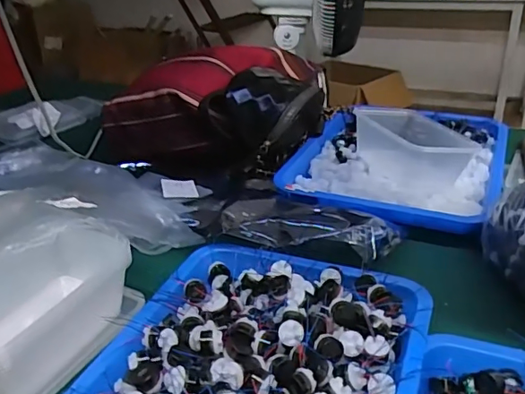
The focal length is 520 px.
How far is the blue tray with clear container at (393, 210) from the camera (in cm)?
77.5
